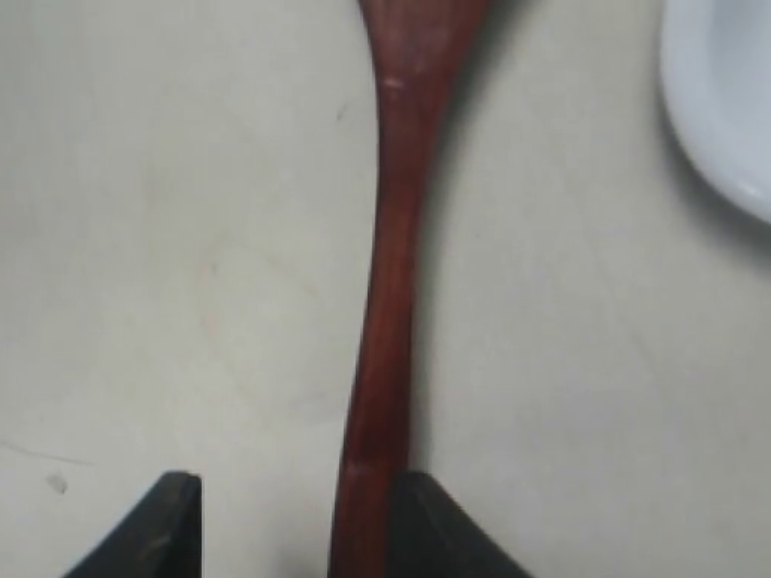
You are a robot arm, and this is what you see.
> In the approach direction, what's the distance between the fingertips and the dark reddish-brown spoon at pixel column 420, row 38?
0.024 m.
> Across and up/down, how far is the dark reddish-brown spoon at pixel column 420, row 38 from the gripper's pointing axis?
0.019 m to the right; 0.074 m up.
